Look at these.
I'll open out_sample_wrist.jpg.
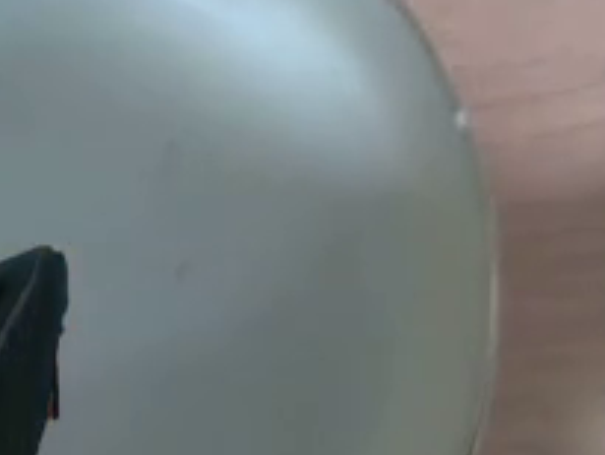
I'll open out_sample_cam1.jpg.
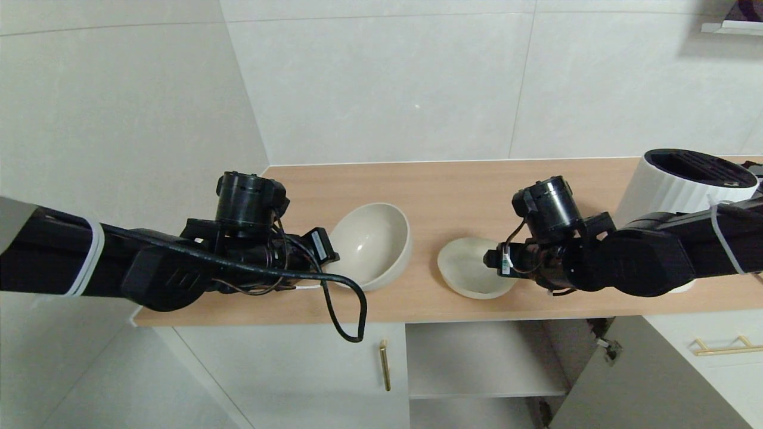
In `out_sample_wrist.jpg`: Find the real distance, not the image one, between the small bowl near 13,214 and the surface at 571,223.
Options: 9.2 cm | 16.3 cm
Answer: 9.2 cm
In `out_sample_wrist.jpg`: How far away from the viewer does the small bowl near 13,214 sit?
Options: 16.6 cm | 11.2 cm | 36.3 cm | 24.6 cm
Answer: 16.6 cm
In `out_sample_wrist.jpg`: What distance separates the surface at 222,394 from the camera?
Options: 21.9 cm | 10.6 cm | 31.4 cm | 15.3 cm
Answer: 15.3 cm
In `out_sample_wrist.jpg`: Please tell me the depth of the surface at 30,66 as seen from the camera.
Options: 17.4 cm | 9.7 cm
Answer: 17.4 cm
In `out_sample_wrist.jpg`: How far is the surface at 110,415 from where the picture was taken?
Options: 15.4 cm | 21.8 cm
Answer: 15.4 cm
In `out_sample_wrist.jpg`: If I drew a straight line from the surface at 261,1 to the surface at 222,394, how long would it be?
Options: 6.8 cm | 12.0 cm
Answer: 6.8 cm
